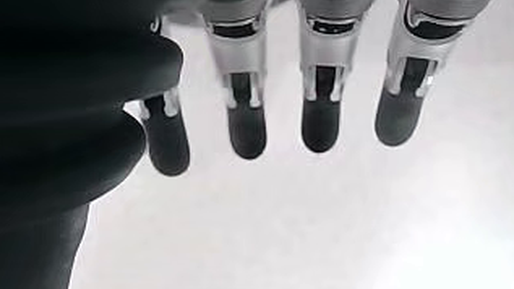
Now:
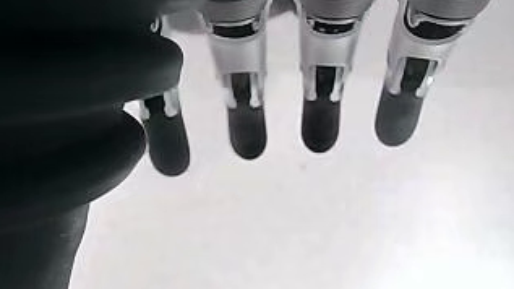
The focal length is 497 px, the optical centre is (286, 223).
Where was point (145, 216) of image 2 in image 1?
[163, 217]
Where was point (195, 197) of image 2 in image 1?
[211, 195]
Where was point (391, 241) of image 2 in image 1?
[410, 226]
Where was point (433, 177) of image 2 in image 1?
[448, 160]
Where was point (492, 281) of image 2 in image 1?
[513, 259]
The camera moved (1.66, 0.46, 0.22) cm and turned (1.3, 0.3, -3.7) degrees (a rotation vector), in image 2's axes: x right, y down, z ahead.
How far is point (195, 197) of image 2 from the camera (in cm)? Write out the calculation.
In image 1: (211, 195)
Lens distortion: small
Without the rotation = (211, 195) rotated by (-1.3, -0.3, 3.7) degrees = (210, 201)
Parallax in x = 210 - 195 = 15 px
Pixels from centre = 210 - 286 = -76 px
Depth = (focal length * move right - pixels from centre * move ahead) / parallax = (497 * 1.66 - (-76) * 0.22) / 15 = (825.02 - (-16.72)) / 15 = 841.74 / 15 = 56.1 cm
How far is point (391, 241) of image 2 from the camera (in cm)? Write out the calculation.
In image 1: (410, 226)
Lens distortion: small
Without the rotation = (410, 226) rotated by (-1.3, -0.3, 3.7) degrees = (406, 245)
Parallax in x = 406 - 391 = 15 px
Pixels from centre = 406 - 286 = 120 px
Depth = (focal length * move right - pixels from centre * move ahead) / parallax = (497 * 1.66 - 120 * 0.22) / 15 = (825.02 - 26.4) / 15 = 798.62 / 15 = 53.2 cm
